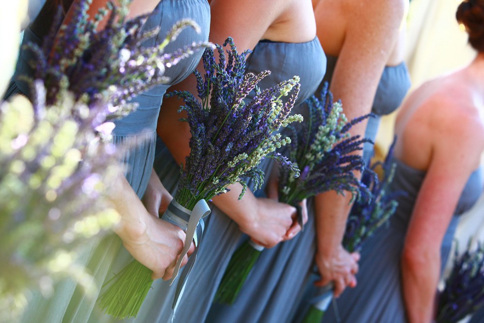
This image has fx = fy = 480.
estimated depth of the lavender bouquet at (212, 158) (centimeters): 69
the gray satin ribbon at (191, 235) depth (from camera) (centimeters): 73
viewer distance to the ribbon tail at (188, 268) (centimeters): 78
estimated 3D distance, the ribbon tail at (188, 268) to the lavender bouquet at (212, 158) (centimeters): 21
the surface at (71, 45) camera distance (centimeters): 49
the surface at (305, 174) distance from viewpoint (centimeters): 93
